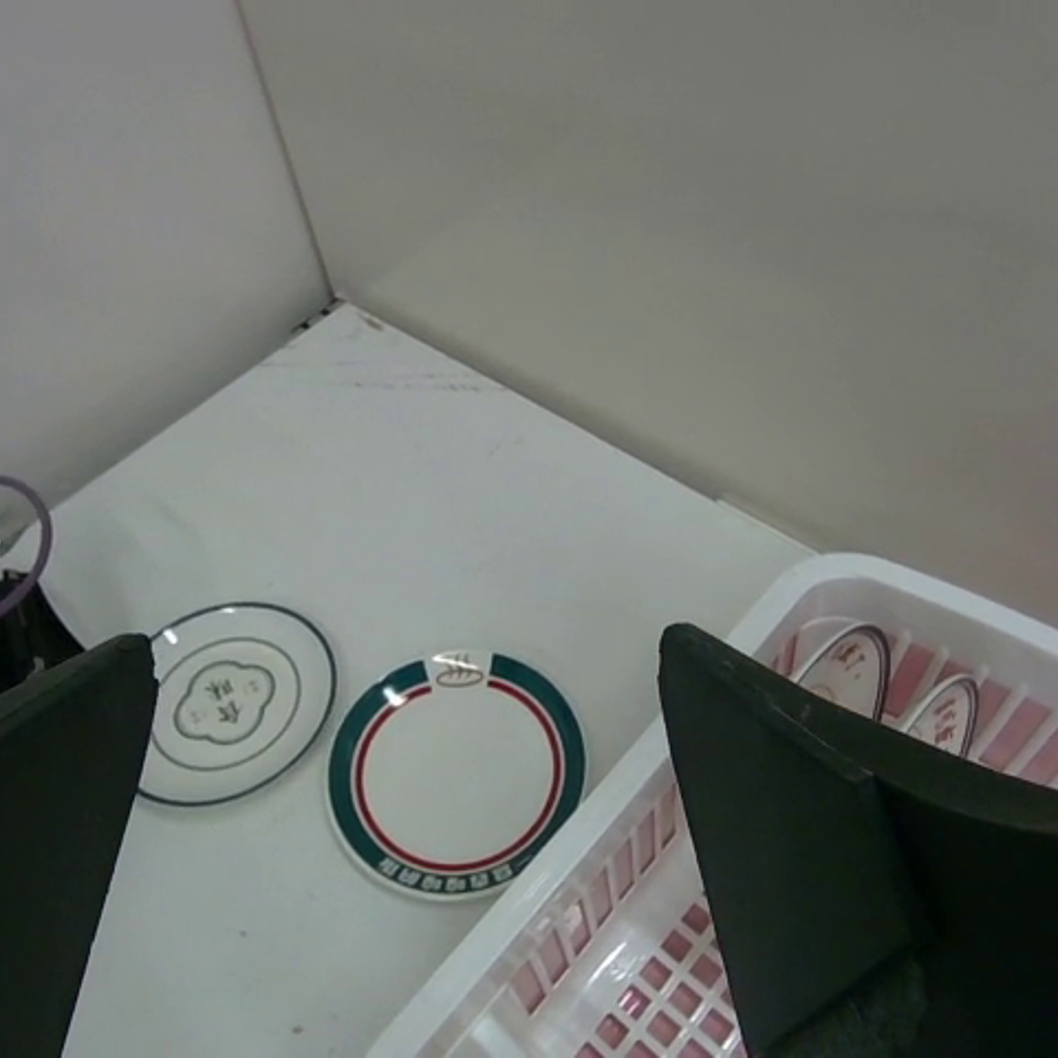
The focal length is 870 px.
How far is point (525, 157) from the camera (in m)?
0.634
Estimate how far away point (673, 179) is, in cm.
55.1
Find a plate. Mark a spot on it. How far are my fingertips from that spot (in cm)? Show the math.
Where the fingertips would meet: at (405, 648), depth ≈ 14.9 cm
Plate: at (459, 754), depth ≈ 60.8 cm
Forward = object depth − fingertip depth = 60.8 − 14.9 = 45.9 cm
Right of the fingertips ≈ 2.1 cm
Down from the fingertips ≈ 13.4 cm
Total distance = √(forward² + right² + down²) = √(45.9² + 2.1² + 13.4²) = 47.9 cm
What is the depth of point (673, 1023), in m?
0.474
